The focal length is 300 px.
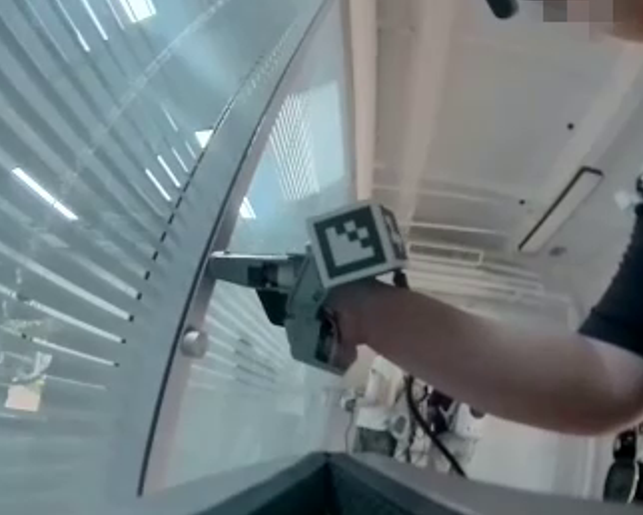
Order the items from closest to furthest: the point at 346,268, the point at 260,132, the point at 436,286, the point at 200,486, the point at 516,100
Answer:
1. the point at 200,486
2. the point at 346,268
3. the point at 260,132
4. the point at 516,100
5. the point at 436,286

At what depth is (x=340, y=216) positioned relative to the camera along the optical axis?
0.826 feet

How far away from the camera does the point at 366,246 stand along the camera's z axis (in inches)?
9.73

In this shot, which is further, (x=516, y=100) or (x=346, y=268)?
(x=516, y=100)

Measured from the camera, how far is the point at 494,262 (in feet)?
12.812

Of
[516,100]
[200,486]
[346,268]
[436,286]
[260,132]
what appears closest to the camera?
[200,486]

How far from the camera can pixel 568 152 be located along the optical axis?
8.141ft

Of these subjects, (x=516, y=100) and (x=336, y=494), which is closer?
(x=336, y=494)

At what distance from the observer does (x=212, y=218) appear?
378 millimetres

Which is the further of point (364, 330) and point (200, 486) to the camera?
point (364, 330)

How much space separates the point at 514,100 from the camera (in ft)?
7.548

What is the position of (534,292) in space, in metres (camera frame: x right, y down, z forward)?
(2.912, 0.391, 3.664)

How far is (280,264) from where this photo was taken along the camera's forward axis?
28.0cm

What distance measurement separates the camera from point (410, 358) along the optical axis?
26.3cm

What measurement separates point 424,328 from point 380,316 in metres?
0.041

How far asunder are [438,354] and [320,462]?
7.71 inches

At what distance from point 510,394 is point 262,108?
522 millimetres

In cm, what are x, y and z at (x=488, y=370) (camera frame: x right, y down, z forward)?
(15.2, 9.7, 24.1)

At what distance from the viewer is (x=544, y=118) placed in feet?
7.605

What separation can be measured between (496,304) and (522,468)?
211.2 cm

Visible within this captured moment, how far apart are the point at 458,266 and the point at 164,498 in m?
4.308

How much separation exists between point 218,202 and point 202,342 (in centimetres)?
18.4

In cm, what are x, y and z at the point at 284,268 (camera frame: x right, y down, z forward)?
(-3.4, 1.0, 27.8)
